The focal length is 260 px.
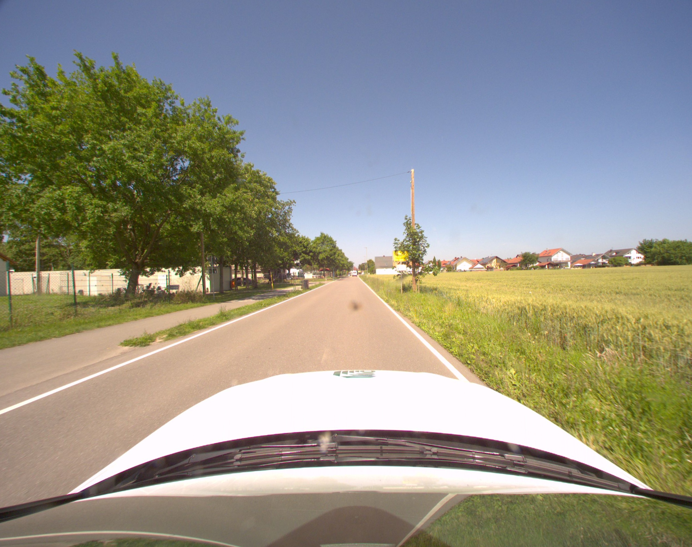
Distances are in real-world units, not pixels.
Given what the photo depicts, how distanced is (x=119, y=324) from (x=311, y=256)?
4621 centimetres

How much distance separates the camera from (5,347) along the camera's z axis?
5714 mm

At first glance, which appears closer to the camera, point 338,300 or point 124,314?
point 124,314

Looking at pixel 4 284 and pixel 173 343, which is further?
pixel 4 284

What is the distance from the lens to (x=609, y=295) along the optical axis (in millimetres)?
10699

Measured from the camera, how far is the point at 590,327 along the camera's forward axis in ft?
14.9

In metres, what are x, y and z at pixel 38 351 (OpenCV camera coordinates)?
(-6.54, 1.64, 5.43)

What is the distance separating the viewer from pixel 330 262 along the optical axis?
194 feet

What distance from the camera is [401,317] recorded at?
28.9 ft

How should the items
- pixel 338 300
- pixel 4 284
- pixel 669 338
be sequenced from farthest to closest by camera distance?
1. pixel 4 284
2. pixel 338 300
3. pixel 669 338

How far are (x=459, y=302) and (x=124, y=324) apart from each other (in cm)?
1145

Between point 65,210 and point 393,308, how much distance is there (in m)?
14.1

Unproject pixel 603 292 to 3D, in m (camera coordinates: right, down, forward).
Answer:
(11.26, 0.90, 11.55)

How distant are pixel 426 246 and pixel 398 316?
720 cm

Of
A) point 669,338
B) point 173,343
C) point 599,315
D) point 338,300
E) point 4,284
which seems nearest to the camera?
point 669,338

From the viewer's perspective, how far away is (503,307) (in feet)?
23.1

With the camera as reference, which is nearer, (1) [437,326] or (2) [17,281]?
(1) [437,326]

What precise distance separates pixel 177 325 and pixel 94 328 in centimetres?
237

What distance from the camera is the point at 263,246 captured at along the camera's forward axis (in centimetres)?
3058

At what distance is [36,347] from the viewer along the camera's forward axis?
18.8 feet

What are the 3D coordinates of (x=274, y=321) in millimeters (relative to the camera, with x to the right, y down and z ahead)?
(-2509, 1597, 8488)

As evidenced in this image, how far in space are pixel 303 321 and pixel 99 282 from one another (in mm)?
33075

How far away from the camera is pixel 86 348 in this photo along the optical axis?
5631 millimetres
